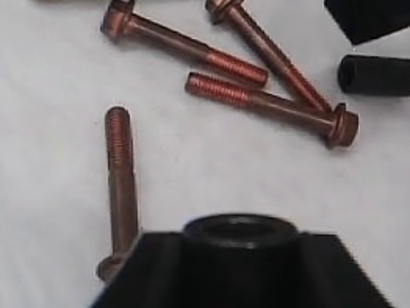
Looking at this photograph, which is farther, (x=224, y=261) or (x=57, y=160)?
(x=57, y=160)

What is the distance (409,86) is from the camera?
1.137 ft

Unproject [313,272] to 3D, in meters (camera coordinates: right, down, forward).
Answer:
(0.014, 0.015, 0.102)

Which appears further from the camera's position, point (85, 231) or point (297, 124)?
point (297, 124)

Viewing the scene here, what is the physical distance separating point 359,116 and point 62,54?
13.2 cm

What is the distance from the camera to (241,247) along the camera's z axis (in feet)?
0.346

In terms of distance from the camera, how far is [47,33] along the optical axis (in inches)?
12.30

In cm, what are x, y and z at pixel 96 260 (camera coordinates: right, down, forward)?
(-3.7, 3.6, 27.2)

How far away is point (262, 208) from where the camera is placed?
0.991ft

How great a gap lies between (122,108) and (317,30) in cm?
11.4

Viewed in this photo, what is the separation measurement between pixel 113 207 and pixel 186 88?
0.064 m

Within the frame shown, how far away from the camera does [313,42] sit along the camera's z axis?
1.169 feet

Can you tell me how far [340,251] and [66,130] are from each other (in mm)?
199

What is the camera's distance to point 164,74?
12.61 inches

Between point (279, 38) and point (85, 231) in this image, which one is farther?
point (279, 38)

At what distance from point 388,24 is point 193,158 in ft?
0.298

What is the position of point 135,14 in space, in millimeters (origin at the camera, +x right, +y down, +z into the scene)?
(-29, -58, 319)

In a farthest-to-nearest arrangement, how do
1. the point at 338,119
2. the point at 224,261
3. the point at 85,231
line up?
the point at 338,119 → the point at 85,231 → the point at 224,261

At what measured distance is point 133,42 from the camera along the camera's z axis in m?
0.323

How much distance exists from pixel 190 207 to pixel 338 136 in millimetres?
72

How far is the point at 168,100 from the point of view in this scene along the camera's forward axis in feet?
1.030

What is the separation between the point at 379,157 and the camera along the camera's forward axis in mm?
333

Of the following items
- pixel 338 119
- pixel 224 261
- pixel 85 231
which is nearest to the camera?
pixel 224 261
